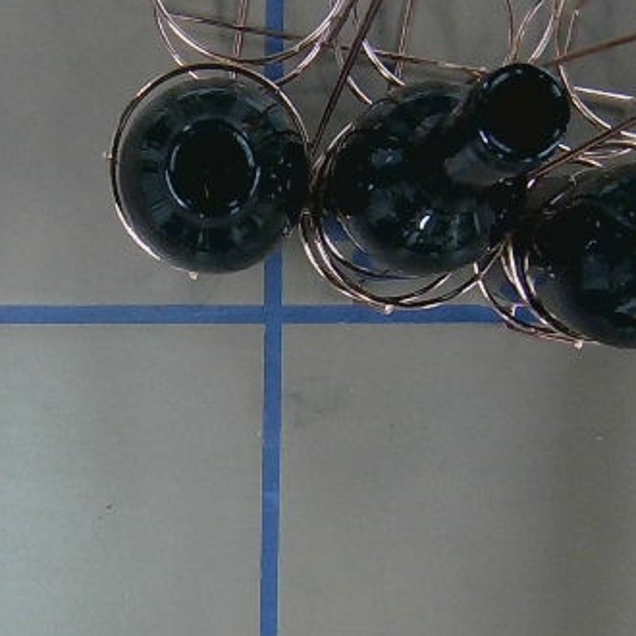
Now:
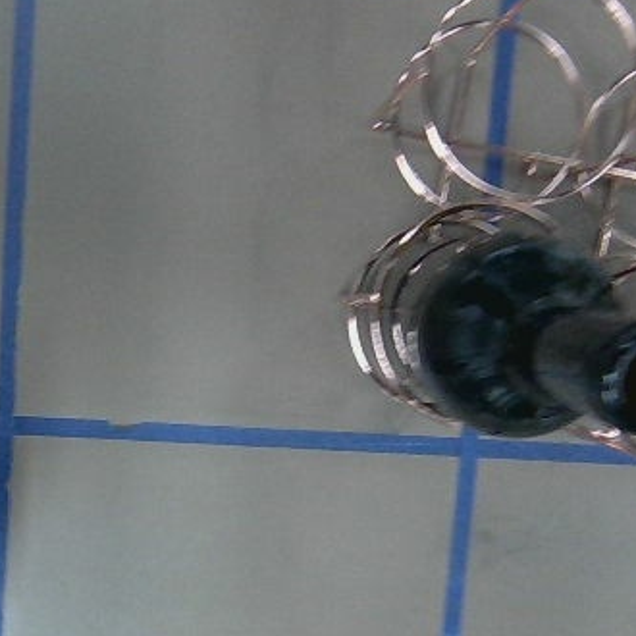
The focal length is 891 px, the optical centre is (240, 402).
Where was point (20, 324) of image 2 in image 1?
out of view
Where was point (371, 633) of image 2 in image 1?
[194, 495]
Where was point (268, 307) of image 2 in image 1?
[72, 188]
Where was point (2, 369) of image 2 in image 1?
out of view
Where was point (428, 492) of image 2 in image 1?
[239, 359]
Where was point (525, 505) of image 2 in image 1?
[331, 367]
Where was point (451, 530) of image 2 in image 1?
[263, 394]
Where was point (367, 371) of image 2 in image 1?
hidden
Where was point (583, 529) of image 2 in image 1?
[388, 386]
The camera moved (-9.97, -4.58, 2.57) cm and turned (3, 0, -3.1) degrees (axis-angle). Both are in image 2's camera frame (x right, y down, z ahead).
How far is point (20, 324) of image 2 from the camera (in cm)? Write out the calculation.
In image 1: out of view, so can't triangulate
Depth ≈ 45.8 cm
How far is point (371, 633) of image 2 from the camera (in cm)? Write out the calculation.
In image 1: (194, 495)
Lens distortion: small
Corrected for the turn = (194, 495) rotated by (-3, 0, 3.1) degrees = (187, 540)
Parallax in x = 187 − 371 = -184 px
Pixels from centre = 187 − 240 = -53 px
Depth = (focal length × move right − pixels from centre × move ahead) ÷ parallax = (891 × (-9.97) − (-53) × 2.57) ÷ (-184) = (-8883.27 − (-136.21)) ÷ (-184) = -8747.06 ÷ (-184) = 47.5 cm
